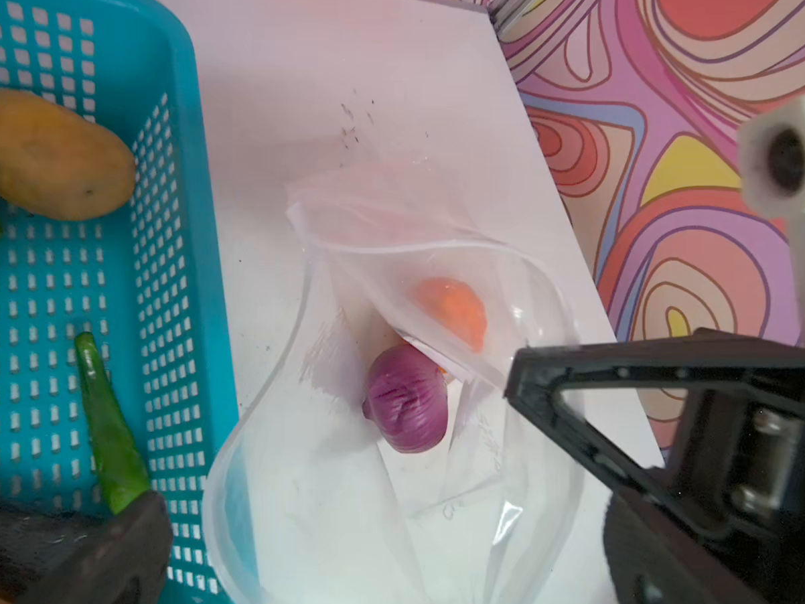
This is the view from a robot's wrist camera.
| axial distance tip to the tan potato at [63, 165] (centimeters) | 19.0 |
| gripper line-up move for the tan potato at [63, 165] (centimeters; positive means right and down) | -17.9, -2.0 |
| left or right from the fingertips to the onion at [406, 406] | right |
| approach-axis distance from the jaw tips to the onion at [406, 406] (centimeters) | 17.8 |
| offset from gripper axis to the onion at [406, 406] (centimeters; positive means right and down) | 1.7, 13.7 |
